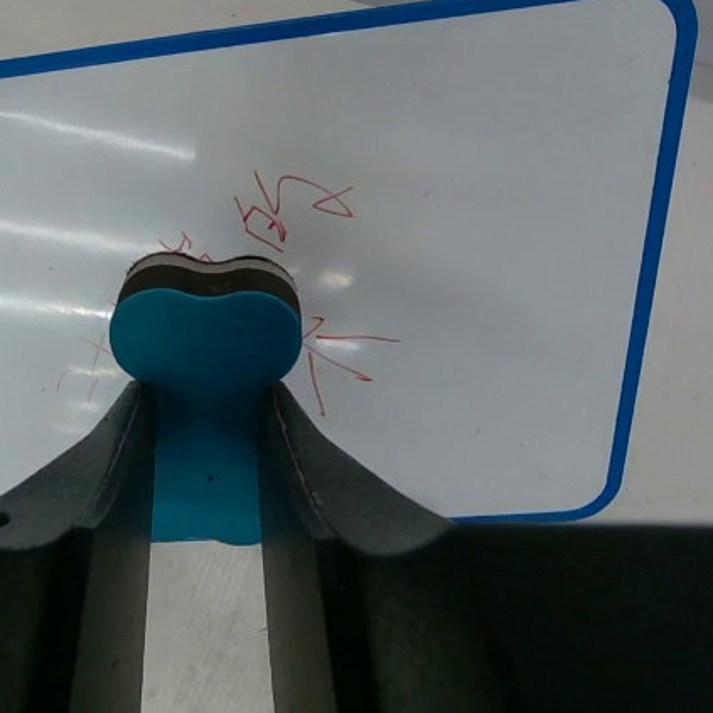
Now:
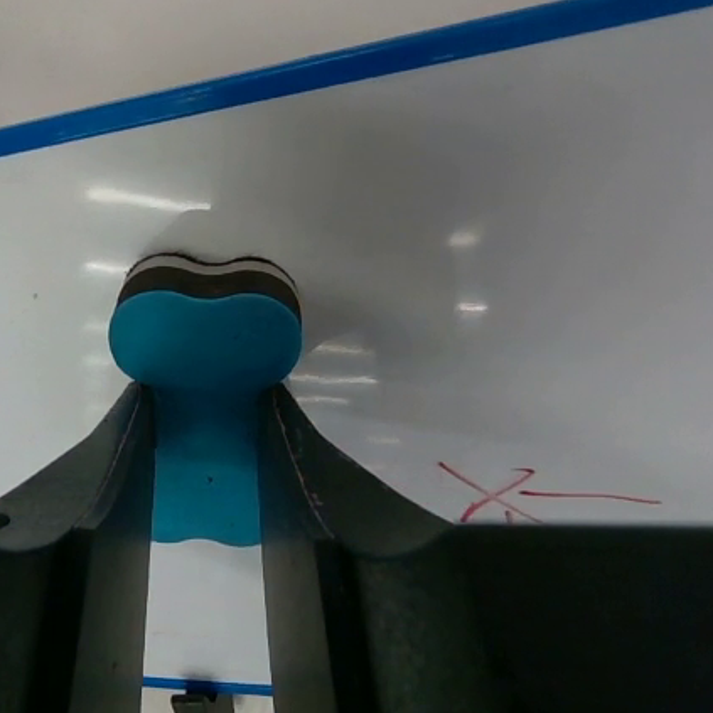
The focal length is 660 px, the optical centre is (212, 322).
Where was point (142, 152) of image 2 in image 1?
[81, 92]
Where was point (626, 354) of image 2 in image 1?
[369, 234]
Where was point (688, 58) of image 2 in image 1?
[375, 52]
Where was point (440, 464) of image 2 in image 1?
hidden
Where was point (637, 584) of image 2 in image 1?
on the gripper
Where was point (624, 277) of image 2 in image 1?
[361, 180]
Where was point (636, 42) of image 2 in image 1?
[349, 41]
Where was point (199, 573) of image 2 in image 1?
hidden
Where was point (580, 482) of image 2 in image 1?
[355, 334]
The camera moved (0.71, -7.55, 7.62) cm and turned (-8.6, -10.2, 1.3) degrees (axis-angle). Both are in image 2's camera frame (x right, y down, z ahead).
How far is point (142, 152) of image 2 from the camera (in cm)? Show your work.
Match in image 1: (81, 92)
Lens distortion: small
With the camera's turn undone = (81, 92) rotated by (8.6, 10.2, -1.3) degrees = (189, -18)
Disparity in y = -18 - 152 = -170 px
Pixels from centre = -18 - 322 = -340 px
Depth = (focal length × move down - pixels from centre × move ahead) / disparity = (660 × (-7.55) - (-340) × 7.62) / (-170) = (-4983 - (-2590.8)) / (-170) = -2392.2 / (-170) = 14.1 cm
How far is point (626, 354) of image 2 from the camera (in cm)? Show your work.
Match in image 1: (369, 234)
Lens distortion: small
With the camera's turn undone = (369, 234) rotated by (8.6, 10.2, -1.3) degrees = (505, 116)
Disparity in y = 116 - 354 = -238 px
Pixels from centre = 116 - 322 = -206 px
Depth = (focal length × move down - pixels from centre × move ahead) / disparity = (660 × (-7.55) - (-206) × 7.62) / (-238) = (-4983 - (-1569.72)) / (-238) = -3413.28 / (-238) = 14.3 cm
